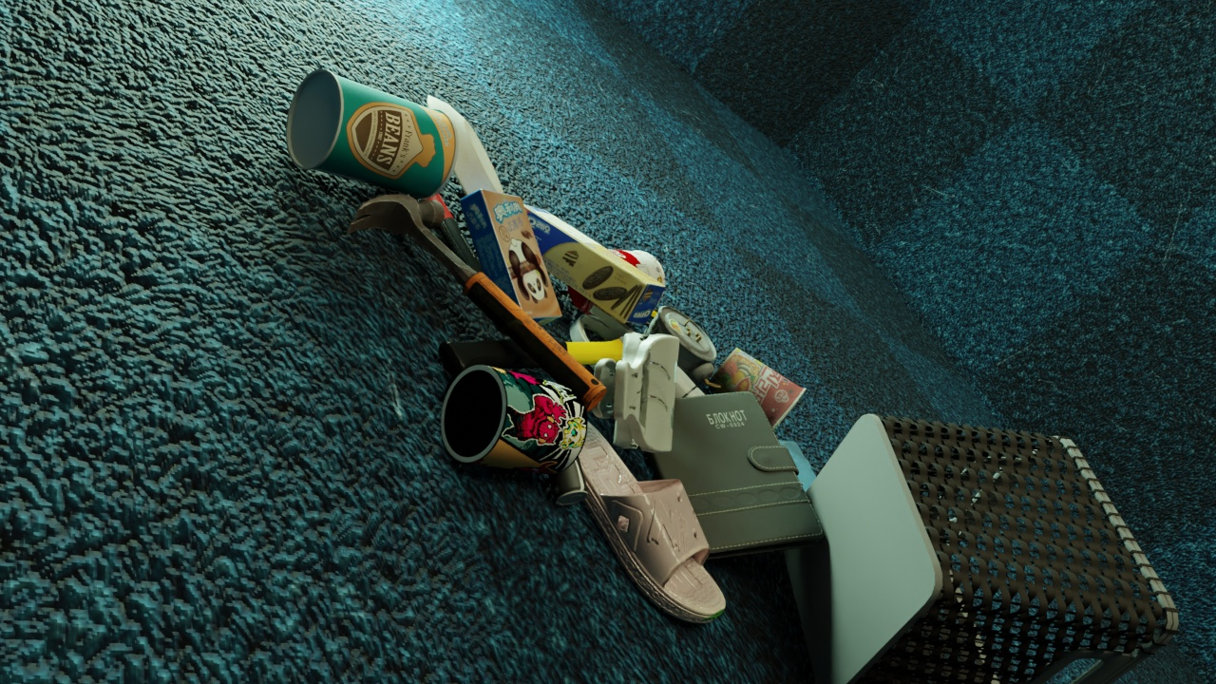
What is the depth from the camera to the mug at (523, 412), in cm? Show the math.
Opposite edges: (441, 420), (586, 421)
Actual size across the line of sight ≈ 12.8 cm
Size in pixels = √((586 - 441)² + (421 - 420)²) = 145 px
Focal length ≈ 870 px
Distance from the camera = focal length · actual size / size in pixels = 870 · 12.8 / 145 = 76.8 cm
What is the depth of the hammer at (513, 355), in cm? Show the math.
Opposite edges: (445, 370), (630, 328)
Actual size across the line of sight ≈ 20.3 cm
Size in pixels = √((630 - 445)² + (370 - 328)²) = 190 px
Distance from the camera = focal length · actual size / size in pixels = 870 · 20.3 / 190 = 93.0 cm
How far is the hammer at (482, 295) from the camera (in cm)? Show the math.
Opposite edges: (359, 206), (606, 389)
Actual size across the line of sight ≈ 30.3 cm
Size in pixels = √((606 - 359)² + (389 - 206)²) = 307 px
Distance from the camera = focal length · actual size / size in pixels = 870 · 30.3 / 307 = 85.9 cm
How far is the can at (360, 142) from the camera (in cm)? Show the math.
Opposite edges: (289, 114), (454, 155)
Actual size across the line of sight ≈ 17.8 cm
Size in pixels = √((454 - 289)² + (155 - 114)²) = 170 px
Distance from the camera = focal length · actual size / size in pixels = 870 · 17.8 / 170 = 91.1 cm
